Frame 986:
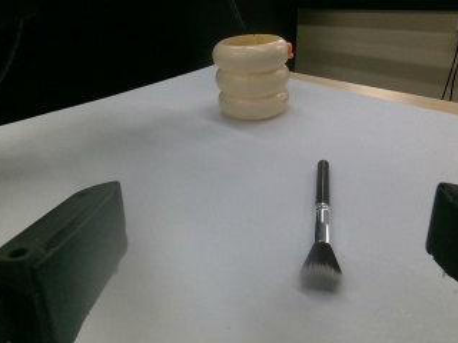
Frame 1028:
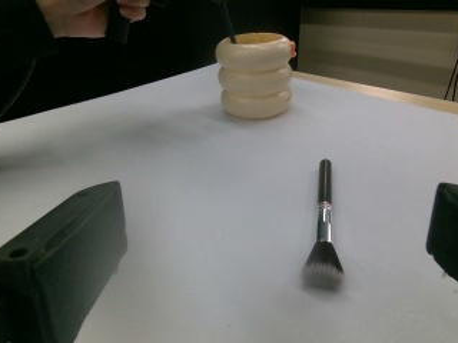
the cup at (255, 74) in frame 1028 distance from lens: 39 cm
